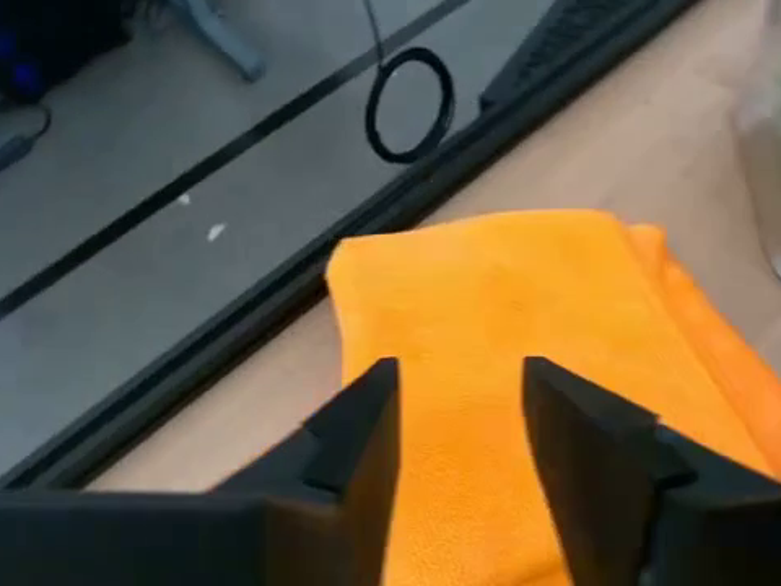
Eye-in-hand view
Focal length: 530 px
to reach the orange towel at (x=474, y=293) do the jaws go right? True or false?

true

distance from camera to the orange towel?

roughly 8.9 inches

